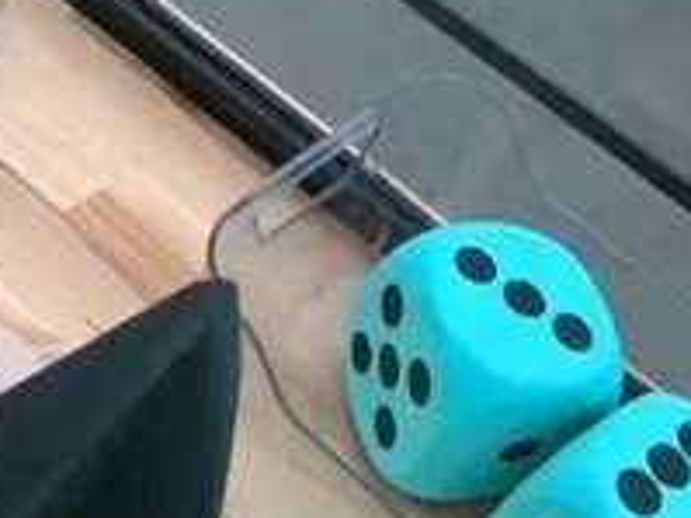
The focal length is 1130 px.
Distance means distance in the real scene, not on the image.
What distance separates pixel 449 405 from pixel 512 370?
2.5 centimetres

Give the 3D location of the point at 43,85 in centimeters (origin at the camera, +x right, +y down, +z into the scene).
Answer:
(-13.6, -8.0, 51.7)

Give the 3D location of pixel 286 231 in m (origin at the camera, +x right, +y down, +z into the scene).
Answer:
(-0.026, -0.014, 0.516)

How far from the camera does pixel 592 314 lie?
42.7 cm

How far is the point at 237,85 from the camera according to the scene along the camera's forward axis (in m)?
0.54

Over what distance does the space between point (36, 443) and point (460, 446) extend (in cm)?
34.7

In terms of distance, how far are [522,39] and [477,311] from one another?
1.91m

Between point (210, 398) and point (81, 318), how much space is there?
36.4 cm

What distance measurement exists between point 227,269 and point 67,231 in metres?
0.07

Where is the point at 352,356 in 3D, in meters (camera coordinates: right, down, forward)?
(0.004, 0.037, 0.454)

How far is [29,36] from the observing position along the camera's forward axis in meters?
0.53

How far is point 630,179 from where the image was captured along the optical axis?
2072 mm

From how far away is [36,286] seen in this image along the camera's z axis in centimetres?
45.2

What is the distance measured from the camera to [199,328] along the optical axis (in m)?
0.10

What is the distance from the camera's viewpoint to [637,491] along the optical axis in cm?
38.2

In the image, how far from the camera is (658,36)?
2.42m

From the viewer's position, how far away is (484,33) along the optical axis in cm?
220.4
